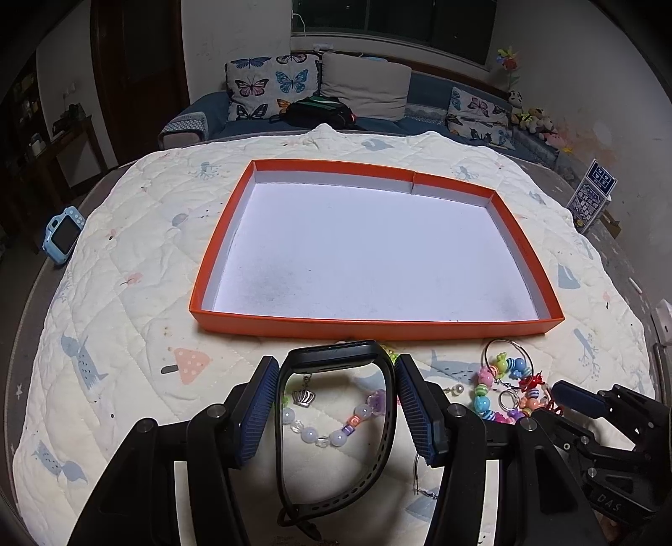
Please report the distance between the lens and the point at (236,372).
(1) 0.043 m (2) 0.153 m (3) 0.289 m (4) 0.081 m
(2)
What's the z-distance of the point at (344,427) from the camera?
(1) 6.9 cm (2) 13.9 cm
(2)
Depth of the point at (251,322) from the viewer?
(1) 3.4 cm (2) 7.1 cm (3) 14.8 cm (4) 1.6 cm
(3)
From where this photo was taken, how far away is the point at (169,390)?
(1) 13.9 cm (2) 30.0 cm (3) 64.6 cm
(1)
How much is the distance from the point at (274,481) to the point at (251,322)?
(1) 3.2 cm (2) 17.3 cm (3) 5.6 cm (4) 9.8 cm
(4)
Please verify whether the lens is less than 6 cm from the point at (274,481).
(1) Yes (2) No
(2)
